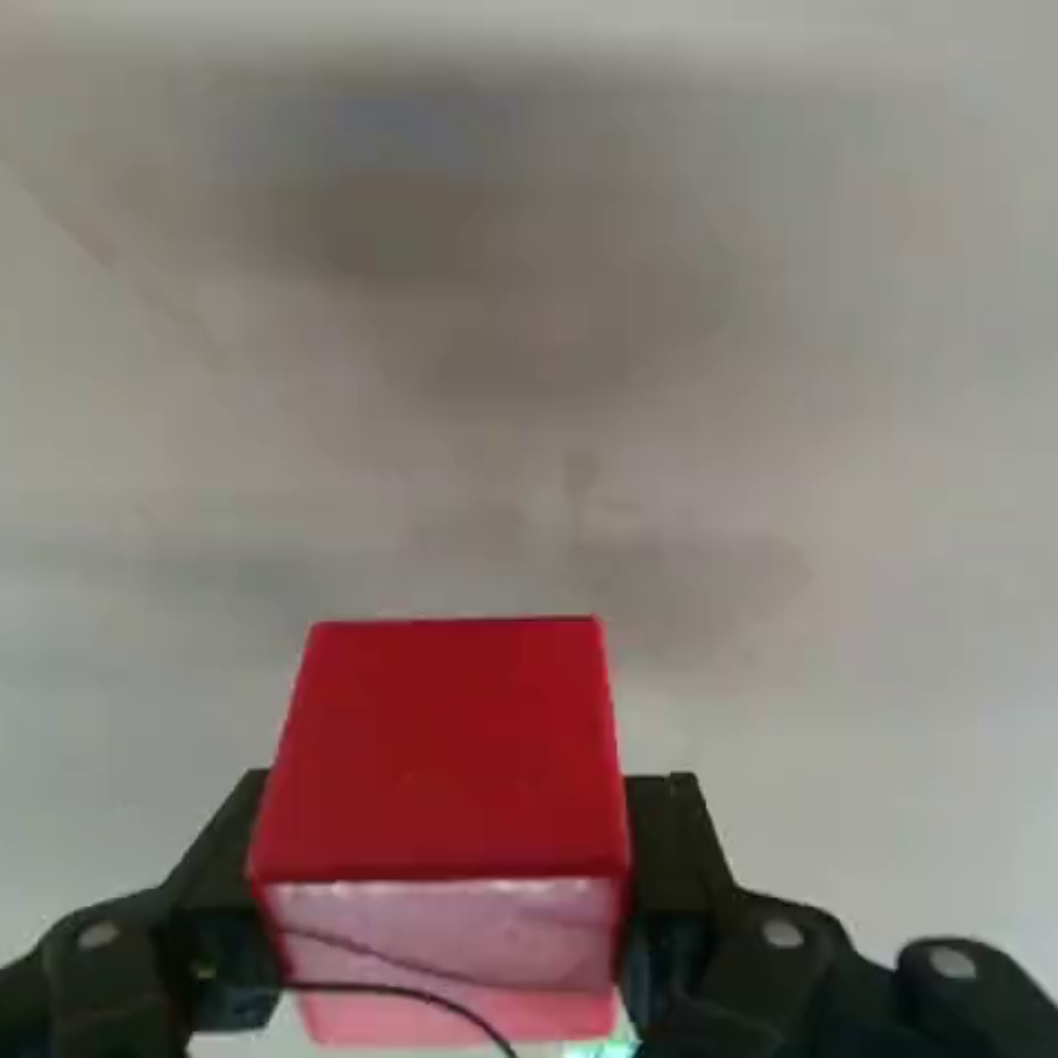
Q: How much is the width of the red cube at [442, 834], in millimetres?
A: 47 mm
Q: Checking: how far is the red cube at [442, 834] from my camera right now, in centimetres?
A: 10.8 cm
